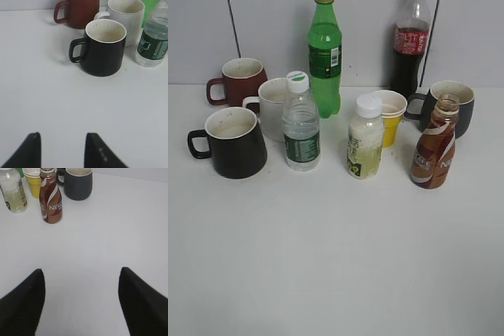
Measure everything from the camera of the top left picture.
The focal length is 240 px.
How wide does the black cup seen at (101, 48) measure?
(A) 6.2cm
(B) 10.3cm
(B) 10.3cm
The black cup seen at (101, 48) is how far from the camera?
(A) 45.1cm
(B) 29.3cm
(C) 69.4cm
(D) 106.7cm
(A) 45.1cm
